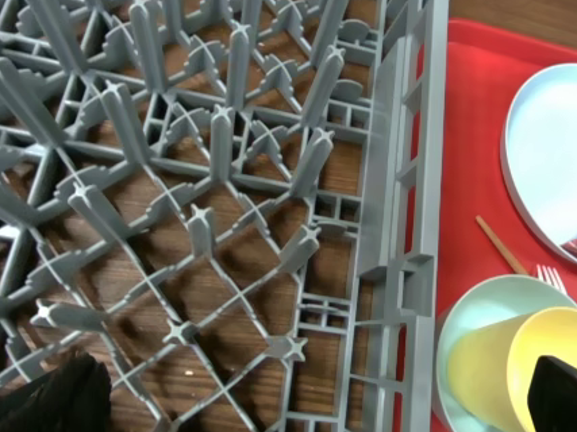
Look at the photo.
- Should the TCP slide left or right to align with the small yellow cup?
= right
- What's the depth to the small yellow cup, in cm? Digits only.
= 23.2
